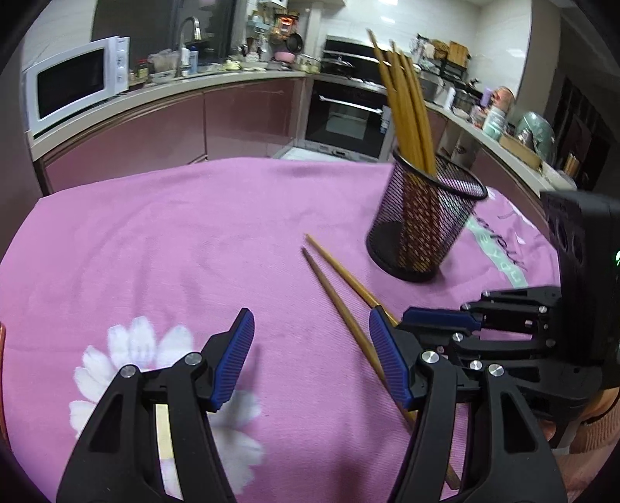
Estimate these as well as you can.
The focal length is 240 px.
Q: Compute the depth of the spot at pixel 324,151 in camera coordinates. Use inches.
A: 86.0 inches.
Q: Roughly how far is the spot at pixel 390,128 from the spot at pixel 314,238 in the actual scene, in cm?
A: 206.0 centimeters.
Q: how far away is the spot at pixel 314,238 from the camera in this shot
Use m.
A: 0.215 meters.
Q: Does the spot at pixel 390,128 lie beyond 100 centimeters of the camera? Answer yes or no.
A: Yes.
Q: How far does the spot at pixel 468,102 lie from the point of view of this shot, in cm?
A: 119.7 centimeters.
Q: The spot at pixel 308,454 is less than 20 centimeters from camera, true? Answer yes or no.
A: Yes.
